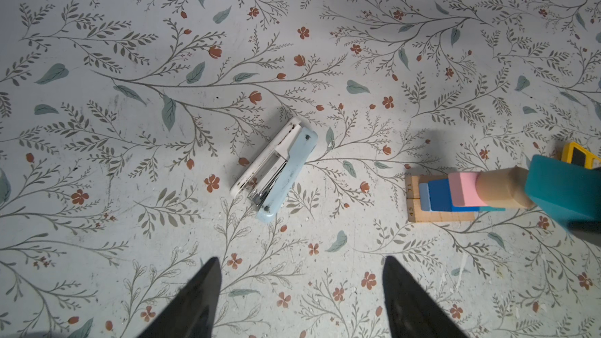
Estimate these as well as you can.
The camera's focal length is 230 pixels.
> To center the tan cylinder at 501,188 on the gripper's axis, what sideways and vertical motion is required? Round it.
right by 0.16 meters, down by 0.03 meters
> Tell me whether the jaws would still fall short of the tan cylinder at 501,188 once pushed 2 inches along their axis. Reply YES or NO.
YES
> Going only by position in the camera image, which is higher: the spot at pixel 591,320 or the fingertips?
the fingertips
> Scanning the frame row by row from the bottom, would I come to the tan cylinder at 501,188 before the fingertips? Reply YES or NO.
NO
